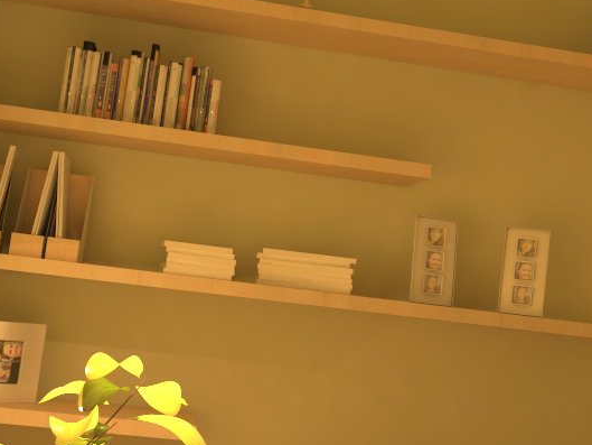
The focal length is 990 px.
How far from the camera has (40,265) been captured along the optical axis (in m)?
2.70

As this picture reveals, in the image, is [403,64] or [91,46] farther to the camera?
[403,64]

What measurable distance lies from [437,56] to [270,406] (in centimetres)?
119

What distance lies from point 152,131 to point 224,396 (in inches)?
33.5

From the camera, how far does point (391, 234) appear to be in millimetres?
3149

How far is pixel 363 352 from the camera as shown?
3117mm

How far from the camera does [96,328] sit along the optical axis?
3005 millimetres

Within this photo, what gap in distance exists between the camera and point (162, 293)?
9.97 feet

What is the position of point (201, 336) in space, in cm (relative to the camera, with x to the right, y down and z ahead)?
(-29, 35, 305)

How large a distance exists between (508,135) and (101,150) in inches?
51.3

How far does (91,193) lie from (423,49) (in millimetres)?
1083

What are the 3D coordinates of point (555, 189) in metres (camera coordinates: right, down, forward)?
(0.85, -0.11, 3.23)

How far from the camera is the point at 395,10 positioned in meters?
3.19

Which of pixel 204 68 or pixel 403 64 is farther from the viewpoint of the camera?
pixel 403 64

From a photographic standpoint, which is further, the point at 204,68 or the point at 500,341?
the point at 500,341

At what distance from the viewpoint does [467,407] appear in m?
3.16

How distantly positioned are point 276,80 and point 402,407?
1097mm

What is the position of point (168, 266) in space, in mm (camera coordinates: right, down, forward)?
(-352, 119, 2758)

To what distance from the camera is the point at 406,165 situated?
286 centimetres

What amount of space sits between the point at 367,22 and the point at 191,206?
2.55 ft

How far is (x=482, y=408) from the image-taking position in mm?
3163
